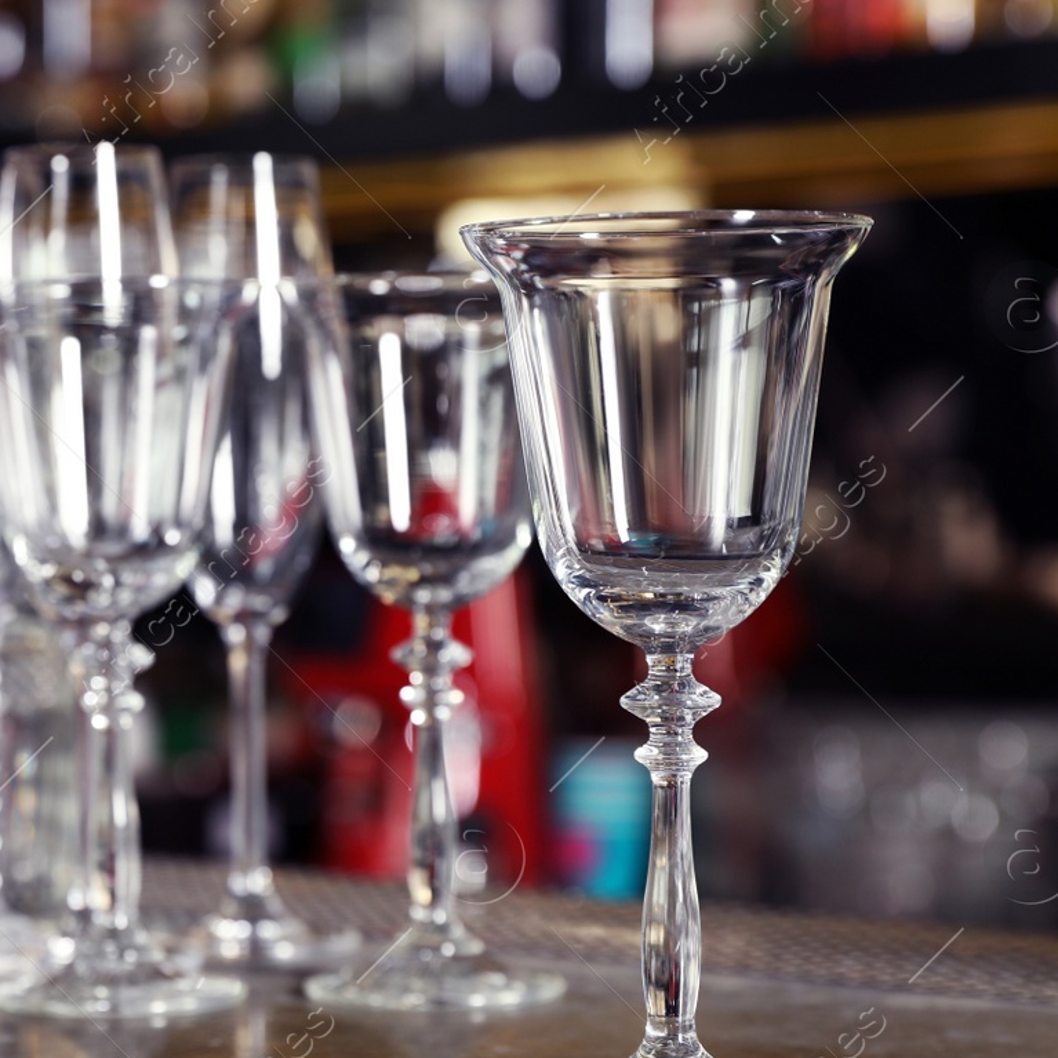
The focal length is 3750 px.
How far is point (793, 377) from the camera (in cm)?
80.3
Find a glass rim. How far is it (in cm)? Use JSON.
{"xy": [669, 222], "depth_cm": 77.7}
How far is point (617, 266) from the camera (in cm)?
78.6
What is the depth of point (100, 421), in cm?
93.4
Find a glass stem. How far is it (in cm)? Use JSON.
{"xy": [669, 861], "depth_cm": 79.9}
